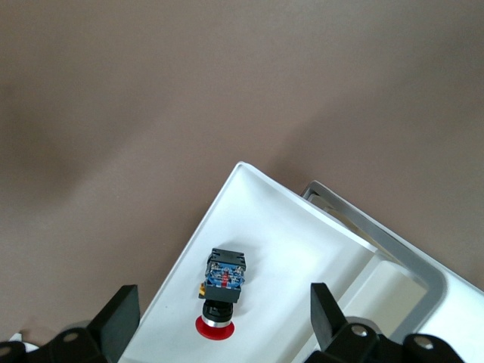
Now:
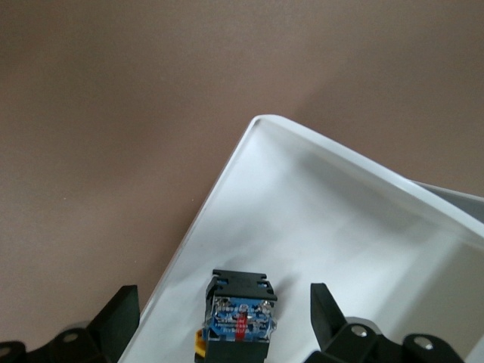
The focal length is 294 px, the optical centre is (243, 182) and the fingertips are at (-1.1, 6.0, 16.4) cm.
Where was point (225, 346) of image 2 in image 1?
[216, 290]
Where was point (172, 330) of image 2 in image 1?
[187, 283]
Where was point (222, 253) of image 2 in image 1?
[218, 240]
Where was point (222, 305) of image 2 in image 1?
[215, 266]
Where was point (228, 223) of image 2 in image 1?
[222, 223]
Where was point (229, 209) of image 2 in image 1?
[222, 215]
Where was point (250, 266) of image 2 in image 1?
[235, 248]
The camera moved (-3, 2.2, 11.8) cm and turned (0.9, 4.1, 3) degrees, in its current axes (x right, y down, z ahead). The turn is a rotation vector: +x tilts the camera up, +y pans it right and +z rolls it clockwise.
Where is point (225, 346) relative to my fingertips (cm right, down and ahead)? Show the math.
In image 1: (216, 290)
Lens distortion: small
Corrected for the turn = (216, 290) rotated by (-0.9, -4.1, -3) degrees = (200, 298)
Shift in y = 298 - 346 = -48 px
Pixels from centre = 298 - 182 = 116 px
Depth = (focal length · move down - pixels from centre · move ahead) / shift = (294 · 2.2 - 116 · 11.8) / (-48) = (646.8 - 1368.8) / (-48) = -722 / (-48) = 15.0 cm
Right of the camera = (x - centre x) · depth / focal length = (225 - 243) · 15.0 / 294 = -0.9 cm
Down from the camera = (y - centre y) · depth / focal length = (346 - 182) · 15.0 / 294 = 8.4 cm
From the fingertips = (right, down, depth) - fingertips = (-0.9, 8.4, 15.0) - (-1.1, 6.0, 16.4) = (0.2, 2.4, -1.4) cm
Would the fingertips close on that exact spot? no
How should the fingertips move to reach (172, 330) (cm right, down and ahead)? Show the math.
In image 1: (187, 283)
Lens distortion: small
Corrected for the turn = (187, 283) rotated by (-0.9, -4.1, -3) degrees = (170, 293)
Shift in y = 293 - 330 = -37 px
Pixels from centre = 293 - 182 = 111 px
Depth = (focal length · move down - pixels from centre · move ahead) / shift = (294 · 2.2 - 111 · 11.8) / (-37) = (646.8 - 1309.8) / (-37) = -663 / (-37) = 17.9 cm
Right of the camera = (x - centre x) · depth / focal length = (172 - 243) · 17.9 / 294 = -4.3 cm
Down from the camera = (y - centre y) · depth / focal length = (330 - 182) · 17.9 / 294 = 9.0 cm
From the fingertips = (right, down, depth) - fingertips = (-4.3, 9.0, 17.9) - (-1.1, 6.0, 16.4) = (-3.2, 3.0, 1.5) cm
Would the fingertips close on that exact spot? no
